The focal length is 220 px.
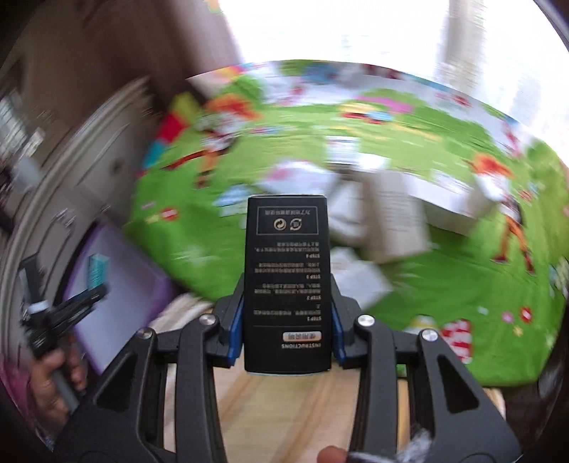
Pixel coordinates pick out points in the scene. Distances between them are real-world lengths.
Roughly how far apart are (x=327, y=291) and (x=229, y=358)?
0.047 m

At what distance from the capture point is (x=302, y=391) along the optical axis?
15.3 centimetres

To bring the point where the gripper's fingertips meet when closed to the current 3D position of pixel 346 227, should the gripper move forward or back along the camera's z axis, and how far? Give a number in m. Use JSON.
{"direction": "forward", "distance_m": 0.111}

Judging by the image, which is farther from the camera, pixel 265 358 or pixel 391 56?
pixel 391 56

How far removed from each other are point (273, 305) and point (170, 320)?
0.210m

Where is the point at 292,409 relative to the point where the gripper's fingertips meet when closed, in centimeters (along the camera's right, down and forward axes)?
(0.3, 12.0, 0.4)

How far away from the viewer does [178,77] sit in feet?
1.383

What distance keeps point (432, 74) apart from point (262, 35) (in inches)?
19.94

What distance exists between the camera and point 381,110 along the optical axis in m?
0.409

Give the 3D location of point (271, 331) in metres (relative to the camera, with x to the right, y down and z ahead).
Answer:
(-0.006, 0.045, 0.082)

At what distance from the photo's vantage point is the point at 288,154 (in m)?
0.362

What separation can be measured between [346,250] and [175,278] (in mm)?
228

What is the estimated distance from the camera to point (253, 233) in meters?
0.097

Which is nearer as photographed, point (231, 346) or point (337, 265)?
point (231, 346)

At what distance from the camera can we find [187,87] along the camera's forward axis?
376 millimetres

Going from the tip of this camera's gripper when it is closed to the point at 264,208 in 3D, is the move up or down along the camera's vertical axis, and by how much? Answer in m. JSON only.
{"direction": "up", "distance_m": 0.042}

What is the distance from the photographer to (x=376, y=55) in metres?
0.434

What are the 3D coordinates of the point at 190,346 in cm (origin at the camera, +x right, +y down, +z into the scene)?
(-3.2, 4.2, 5.9)

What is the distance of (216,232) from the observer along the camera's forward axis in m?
0.296

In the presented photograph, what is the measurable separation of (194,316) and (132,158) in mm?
504

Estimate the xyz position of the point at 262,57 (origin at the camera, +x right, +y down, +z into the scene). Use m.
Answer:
(-0.078, -0.507, 0.537)

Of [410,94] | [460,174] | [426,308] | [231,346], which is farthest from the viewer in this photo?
[410,94]

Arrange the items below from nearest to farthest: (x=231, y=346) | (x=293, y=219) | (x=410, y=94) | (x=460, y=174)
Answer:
(x=231, y=346) < (x=293, y=219) < (x=460, y=174) < (x=410, y=94)

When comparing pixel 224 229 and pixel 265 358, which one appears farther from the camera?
pixel 224 229

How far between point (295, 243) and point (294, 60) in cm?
63.8

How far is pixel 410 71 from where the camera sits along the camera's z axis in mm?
424

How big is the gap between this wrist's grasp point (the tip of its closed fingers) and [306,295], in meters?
0.044
